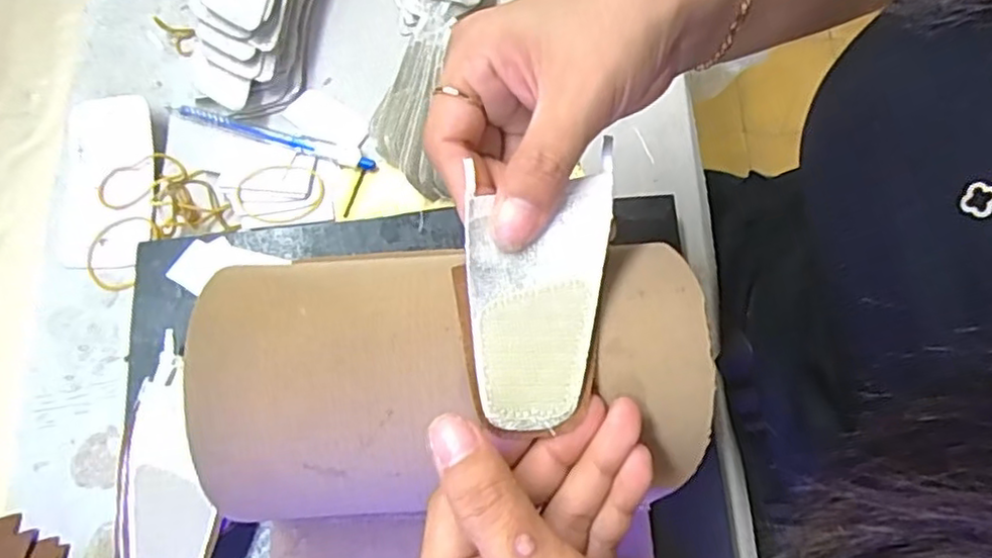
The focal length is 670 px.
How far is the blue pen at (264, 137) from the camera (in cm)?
41.2
